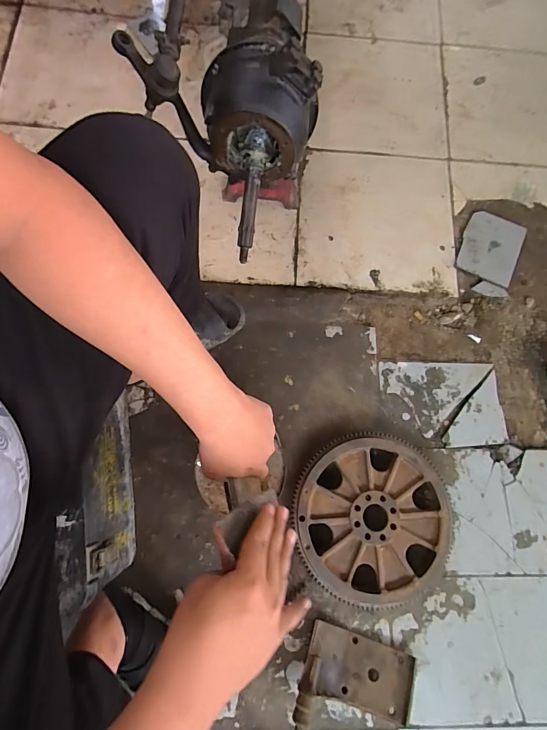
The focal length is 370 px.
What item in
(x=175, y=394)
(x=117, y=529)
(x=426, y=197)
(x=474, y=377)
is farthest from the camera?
(x=426, y=197)

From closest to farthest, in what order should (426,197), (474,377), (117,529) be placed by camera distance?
(117,529) < (474,377) < (426,197)

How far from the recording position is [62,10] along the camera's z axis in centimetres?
96.1

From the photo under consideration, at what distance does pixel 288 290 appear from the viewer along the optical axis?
84.8 cm

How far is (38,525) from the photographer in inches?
17.36

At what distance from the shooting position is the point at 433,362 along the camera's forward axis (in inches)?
32.05

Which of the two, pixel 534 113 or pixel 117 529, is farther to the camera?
pixel 534 113

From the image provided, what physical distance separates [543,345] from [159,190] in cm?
85.9

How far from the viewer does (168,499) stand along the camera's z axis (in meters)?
0.742

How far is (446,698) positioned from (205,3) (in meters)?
1.610

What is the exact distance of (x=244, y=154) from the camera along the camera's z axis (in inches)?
24.20

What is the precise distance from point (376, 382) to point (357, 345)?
0.091 metres

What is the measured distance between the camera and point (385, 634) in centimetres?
69.1

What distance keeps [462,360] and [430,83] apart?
2.370 ft

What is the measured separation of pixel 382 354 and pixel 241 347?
0.315 metres

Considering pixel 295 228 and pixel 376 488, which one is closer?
pixel 376 488

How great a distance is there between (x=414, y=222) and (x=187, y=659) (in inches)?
35.76

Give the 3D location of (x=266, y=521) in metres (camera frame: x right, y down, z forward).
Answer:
(-0.007, 0.156, 0.367)

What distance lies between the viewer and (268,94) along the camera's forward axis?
1.764ft

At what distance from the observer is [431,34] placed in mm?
961

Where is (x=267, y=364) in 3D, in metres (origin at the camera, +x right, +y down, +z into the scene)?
(-0.014, -0.002, 0.809)

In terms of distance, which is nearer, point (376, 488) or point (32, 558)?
point (32, 558)

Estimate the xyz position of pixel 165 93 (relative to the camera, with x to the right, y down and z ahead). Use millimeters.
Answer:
(-159, -401, 543)
